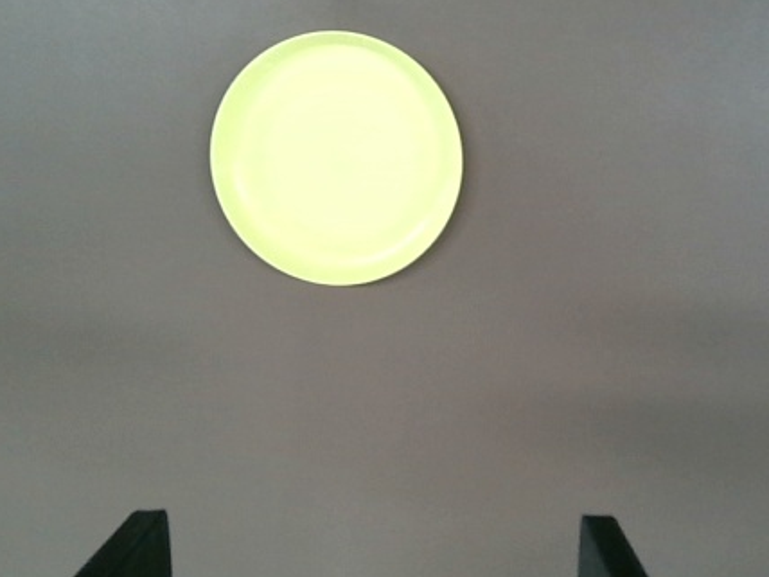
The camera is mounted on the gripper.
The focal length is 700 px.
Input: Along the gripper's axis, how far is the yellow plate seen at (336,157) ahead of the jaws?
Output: Looks like 37.6 cm.
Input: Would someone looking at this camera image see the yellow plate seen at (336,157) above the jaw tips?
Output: Yes.
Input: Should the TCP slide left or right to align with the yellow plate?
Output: Easy: left.
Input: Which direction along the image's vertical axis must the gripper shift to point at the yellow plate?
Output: Shift up, then it points at the yellow plate.
